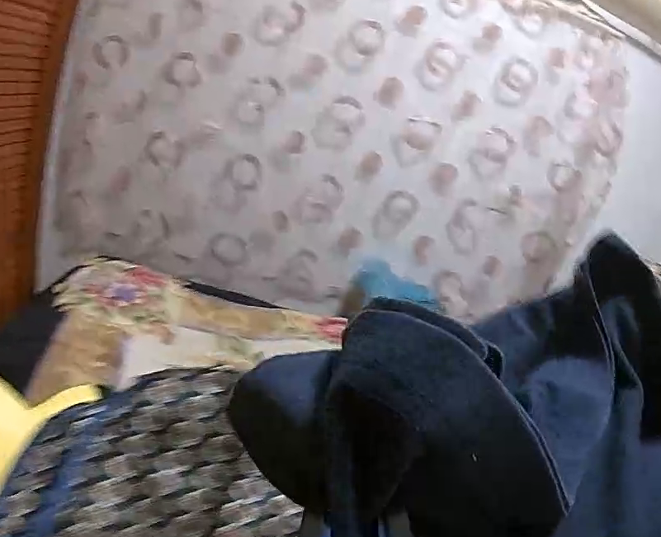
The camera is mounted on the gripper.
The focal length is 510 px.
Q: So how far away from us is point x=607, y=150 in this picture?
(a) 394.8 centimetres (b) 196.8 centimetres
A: (b)
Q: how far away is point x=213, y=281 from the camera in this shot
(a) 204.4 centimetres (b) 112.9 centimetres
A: (a)
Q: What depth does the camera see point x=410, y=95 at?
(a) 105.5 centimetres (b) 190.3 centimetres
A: (b)
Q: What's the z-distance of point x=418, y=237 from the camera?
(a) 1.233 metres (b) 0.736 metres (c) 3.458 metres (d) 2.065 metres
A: (d)
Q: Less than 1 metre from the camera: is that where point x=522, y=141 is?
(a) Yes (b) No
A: (b)
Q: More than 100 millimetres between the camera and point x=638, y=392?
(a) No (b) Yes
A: (b)
